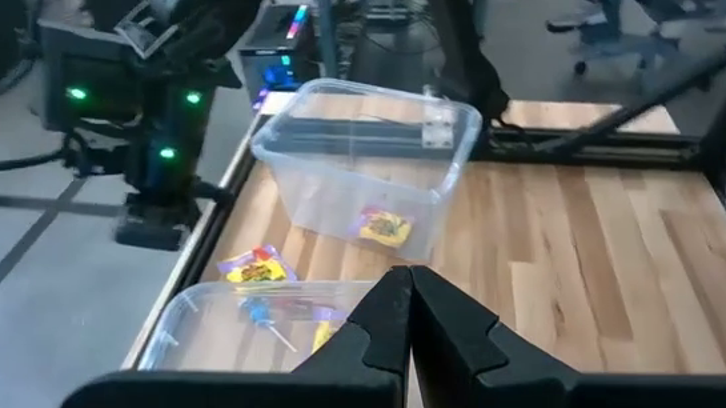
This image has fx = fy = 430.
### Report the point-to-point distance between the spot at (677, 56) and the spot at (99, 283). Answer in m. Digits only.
3.10

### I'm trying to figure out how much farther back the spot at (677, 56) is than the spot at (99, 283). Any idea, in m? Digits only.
0.77

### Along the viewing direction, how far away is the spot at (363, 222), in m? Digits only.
0.55

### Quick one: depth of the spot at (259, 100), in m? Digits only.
1.88

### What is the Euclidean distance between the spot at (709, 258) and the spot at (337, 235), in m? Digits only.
0.49

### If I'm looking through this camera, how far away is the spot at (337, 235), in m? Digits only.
0.61

